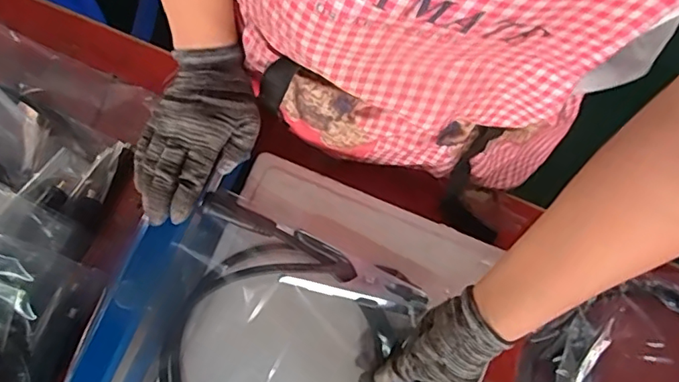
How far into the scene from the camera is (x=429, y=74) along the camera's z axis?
1.166ft

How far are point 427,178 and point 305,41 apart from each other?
298 millimetres

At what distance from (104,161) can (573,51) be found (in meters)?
0.425

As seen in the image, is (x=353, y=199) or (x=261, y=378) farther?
(x=353, y=199)

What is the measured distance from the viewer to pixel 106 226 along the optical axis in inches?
21.03

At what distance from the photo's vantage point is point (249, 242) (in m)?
0.503

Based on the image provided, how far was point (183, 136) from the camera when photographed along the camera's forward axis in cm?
43.1

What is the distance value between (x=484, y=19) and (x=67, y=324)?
44.6 cm

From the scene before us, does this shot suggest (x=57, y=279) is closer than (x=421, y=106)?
No

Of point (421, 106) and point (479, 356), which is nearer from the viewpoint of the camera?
point (421, 106)

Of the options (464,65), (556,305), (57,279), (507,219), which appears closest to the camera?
(464,65)

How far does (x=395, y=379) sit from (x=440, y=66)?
26.3 cm

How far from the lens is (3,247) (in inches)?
18.60

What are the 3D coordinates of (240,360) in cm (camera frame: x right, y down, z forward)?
(-9.2, 15.6, 46.3)

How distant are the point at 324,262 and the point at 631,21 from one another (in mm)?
290

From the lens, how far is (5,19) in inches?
23.09

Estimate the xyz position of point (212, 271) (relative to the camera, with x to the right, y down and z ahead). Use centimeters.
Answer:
(-12.5, 7.9, 49.7)

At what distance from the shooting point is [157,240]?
44.3 centimetres

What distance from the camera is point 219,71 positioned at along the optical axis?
45.0 centimetres

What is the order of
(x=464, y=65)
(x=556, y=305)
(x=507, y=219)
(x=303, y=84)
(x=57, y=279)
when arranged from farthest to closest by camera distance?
(x=507, y=219)
(x=57, y=279)
(x=303, y=84)
(x=556, y=305)
(x=464, y=65)

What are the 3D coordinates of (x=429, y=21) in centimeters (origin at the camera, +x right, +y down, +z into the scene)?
(4.3, -8.5, 29.6)

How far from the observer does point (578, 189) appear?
0.393 metres

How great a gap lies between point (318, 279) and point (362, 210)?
10.2 cm
